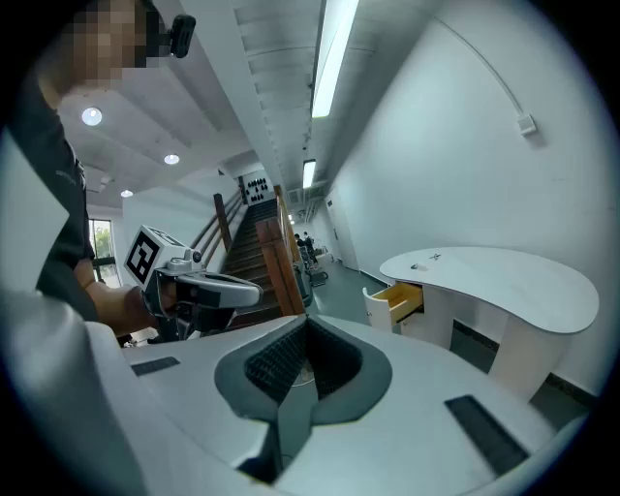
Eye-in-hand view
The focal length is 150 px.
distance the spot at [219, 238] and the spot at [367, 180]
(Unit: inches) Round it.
115 in
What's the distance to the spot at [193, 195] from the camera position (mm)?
2276 mm
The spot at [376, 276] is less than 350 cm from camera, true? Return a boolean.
True
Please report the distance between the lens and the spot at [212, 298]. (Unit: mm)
154 mm
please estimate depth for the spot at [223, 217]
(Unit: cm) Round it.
302 cm
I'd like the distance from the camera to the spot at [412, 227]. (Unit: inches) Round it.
50 in
